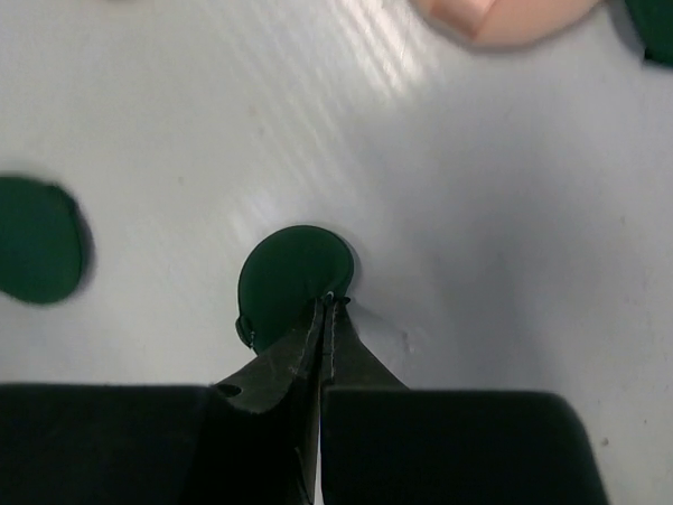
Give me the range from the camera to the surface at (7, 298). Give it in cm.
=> ~17.9 centimetres
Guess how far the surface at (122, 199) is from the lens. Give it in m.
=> ~0.156 metres
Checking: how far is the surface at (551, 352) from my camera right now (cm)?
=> ~14.2 centimetres
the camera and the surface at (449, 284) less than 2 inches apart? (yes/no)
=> No
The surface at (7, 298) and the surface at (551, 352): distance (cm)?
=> ~20.8 centimetres
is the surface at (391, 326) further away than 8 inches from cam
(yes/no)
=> No
